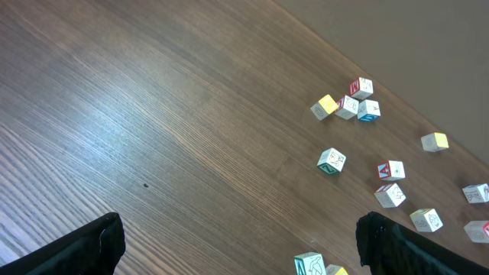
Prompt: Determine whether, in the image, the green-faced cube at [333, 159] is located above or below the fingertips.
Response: Above

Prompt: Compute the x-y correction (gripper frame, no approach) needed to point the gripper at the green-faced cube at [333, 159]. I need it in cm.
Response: Right: 14.5 cm and down: 13.7 cm

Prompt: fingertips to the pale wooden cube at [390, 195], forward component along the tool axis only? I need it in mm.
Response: Around 258 mm

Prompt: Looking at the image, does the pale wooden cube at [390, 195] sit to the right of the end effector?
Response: Yep

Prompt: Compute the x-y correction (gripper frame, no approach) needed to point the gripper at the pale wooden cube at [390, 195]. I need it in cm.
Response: Right: 24.4 cm and down: 19.5 cm

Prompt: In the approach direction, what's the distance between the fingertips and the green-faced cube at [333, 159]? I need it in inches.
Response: Around 11.0 in

